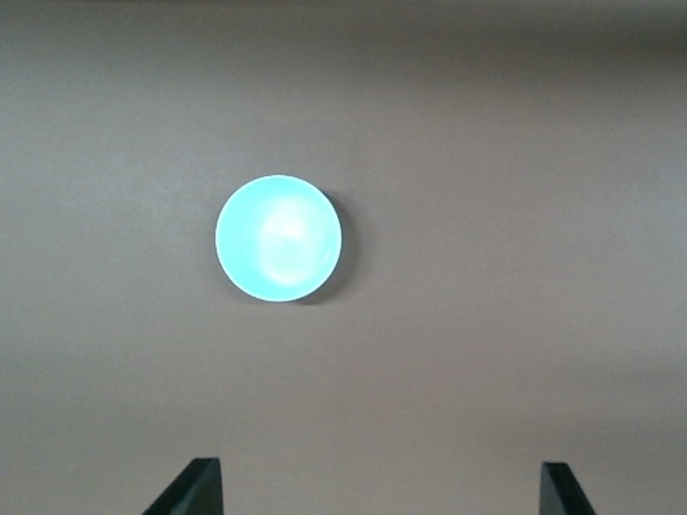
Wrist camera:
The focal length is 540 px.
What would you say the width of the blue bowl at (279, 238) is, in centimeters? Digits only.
12.0
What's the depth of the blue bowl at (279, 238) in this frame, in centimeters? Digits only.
55.2
